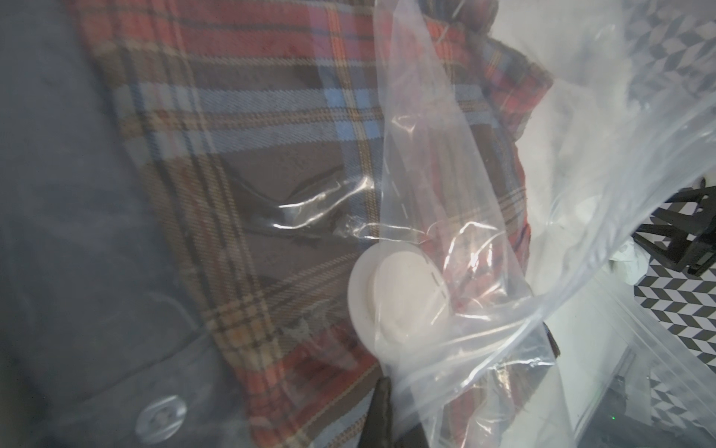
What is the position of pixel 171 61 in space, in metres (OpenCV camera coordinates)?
(-0.057, -0.046, 0.075)

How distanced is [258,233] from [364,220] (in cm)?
4.6

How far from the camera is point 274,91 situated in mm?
90

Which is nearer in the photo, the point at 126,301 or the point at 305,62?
the point at 126,301

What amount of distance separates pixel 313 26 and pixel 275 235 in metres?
0.078

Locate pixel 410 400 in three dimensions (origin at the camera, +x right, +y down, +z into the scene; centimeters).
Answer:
(1.4, 5.0, 7.6)

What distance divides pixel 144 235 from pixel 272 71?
66 mm

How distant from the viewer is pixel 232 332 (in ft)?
0.283

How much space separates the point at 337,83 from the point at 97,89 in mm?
74

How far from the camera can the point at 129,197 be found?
0.072 metres

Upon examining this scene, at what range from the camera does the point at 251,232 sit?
0.088 m

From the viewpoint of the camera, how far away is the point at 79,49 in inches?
2.63

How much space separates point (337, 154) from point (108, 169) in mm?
71

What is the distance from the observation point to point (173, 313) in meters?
0.080

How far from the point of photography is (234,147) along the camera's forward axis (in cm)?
8.3

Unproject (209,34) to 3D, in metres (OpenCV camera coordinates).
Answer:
(-0.049, -0.057, 0.080)

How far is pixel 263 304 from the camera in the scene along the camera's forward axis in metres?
0.091

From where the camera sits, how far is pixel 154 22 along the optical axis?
0.073 meters

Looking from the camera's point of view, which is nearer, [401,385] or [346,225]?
[401,385]

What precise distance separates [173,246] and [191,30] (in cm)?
6.3
